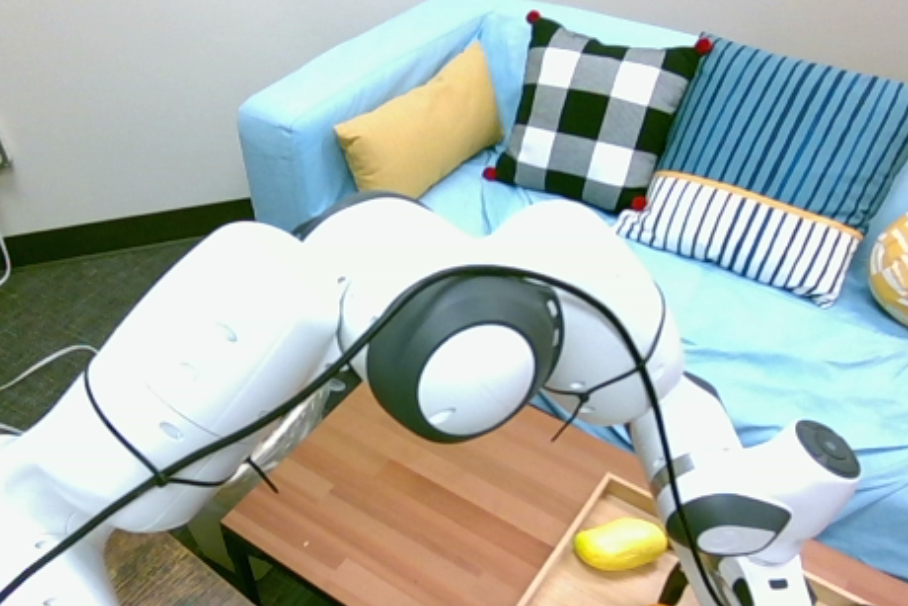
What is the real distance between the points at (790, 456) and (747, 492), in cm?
5.2
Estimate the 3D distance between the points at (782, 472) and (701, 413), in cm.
9.3
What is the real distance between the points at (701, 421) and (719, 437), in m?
0.022
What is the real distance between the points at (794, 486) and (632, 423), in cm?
25.0
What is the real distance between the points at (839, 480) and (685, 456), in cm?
13.0
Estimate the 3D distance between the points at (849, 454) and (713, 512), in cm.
13.8
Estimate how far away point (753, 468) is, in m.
0.723
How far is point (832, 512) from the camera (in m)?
0.737
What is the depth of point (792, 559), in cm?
80.1
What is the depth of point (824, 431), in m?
0.736
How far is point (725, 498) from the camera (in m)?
0.712
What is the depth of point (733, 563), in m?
0.812
